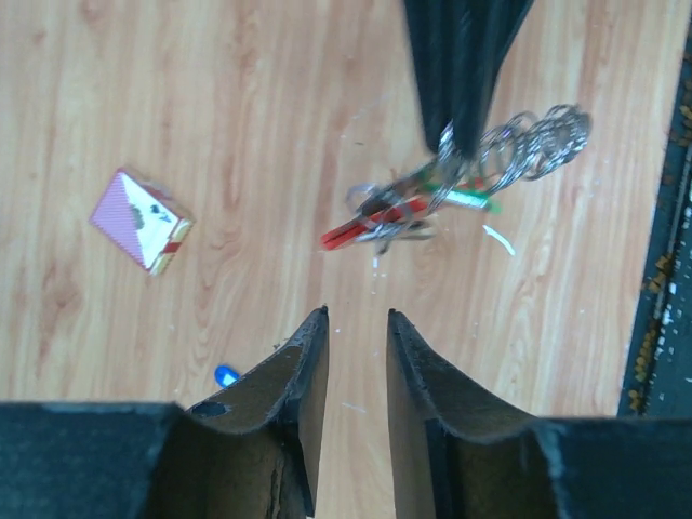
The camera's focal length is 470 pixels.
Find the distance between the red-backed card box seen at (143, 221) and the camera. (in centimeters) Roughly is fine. 46 cm.
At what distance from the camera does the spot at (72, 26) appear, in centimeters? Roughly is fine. 50 cm.
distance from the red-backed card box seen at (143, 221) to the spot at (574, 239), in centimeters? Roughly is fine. 39 cm.
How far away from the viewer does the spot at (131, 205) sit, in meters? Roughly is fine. 0.46 m.
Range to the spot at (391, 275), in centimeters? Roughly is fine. 41 cm.
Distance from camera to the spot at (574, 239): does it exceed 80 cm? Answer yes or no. No.
